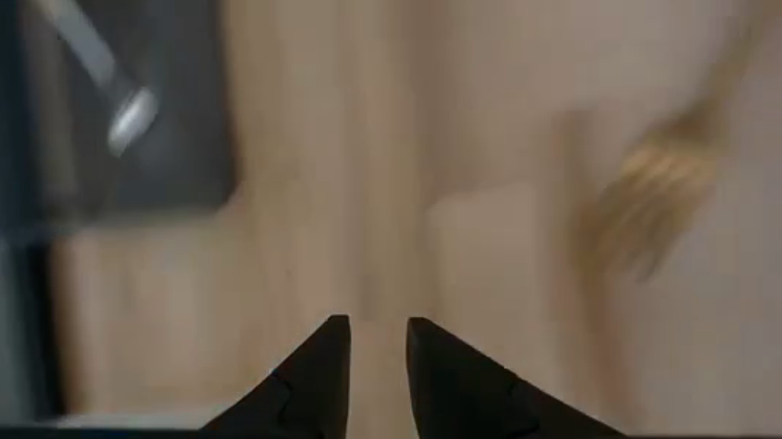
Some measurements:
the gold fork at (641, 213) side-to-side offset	Right: 97 mm
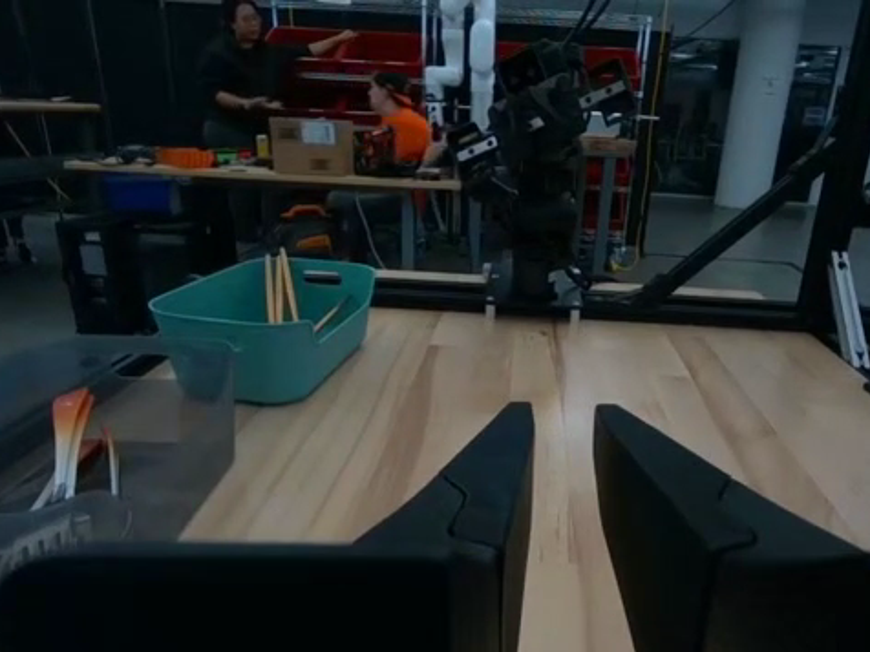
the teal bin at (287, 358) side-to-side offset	Left: 200 mm
